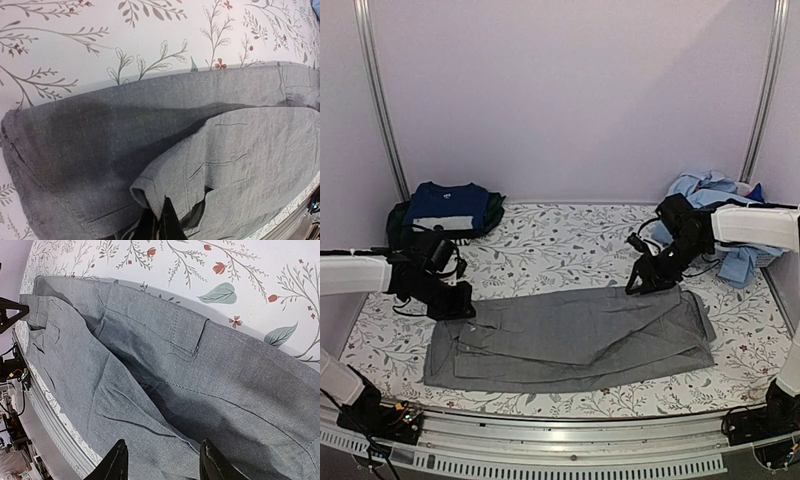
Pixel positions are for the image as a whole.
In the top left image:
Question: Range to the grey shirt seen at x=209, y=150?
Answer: 14.0 cm

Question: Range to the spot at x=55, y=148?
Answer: 10.2 cm

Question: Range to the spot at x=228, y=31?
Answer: 15.0 cm

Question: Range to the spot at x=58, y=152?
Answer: 10.3 cm

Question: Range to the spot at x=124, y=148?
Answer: 12.0 cm

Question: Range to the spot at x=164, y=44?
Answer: 12.8 cm

